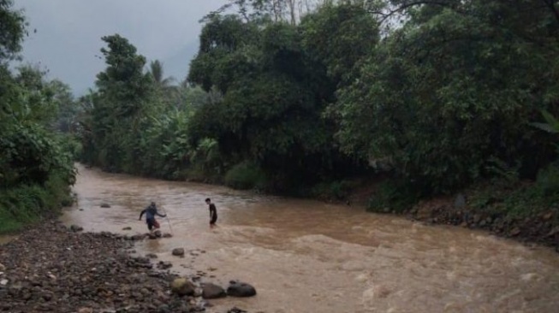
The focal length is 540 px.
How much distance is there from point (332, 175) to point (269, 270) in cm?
1295

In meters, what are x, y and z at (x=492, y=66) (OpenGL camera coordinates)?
(3.81, 1.62, -9.67)

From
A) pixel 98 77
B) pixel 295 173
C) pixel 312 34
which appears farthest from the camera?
pixel 98 77

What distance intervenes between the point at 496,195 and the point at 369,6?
817cm

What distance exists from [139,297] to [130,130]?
34249 millimetres

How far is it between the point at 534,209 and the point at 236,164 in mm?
18199

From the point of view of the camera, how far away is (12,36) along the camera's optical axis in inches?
522

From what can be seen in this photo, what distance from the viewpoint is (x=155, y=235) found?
14.5m

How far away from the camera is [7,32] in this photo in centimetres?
1315

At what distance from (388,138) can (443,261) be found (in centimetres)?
346

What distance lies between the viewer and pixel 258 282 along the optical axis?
9812 millimetres

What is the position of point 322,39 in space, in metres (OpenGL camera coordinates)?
(0.81, 2.21, -10.23)

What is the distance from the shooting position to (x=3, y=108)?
1292cm

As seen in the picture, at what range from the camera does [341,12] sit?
32.2ft

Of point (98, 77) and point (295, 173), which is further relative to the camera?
point (98, 77)

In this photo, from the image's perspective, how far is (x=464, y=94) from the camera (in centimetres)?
1167

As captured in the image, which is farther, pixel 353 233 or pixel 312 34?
pixel 353 233

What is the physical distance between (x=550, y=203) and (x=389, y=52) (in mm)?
6595

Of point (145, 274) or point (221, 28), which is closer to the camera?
point (145, 274)

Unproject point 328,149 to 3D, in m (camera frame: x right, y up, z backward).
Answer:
(1.99, 0.30, -22.00)

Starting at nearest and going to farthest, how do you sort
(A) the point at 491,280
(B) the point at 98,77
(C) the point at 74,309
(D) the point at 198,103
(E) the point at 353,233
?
(C) the point at 74,309 → (A) the point at 491,280 → (E) the point at 353,233 → (B) the point at 98,77 → (D) the point at 198,103

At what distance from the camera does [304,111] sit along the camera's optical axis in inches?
898

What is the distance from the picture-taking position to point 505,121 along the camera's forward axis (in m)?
14.4
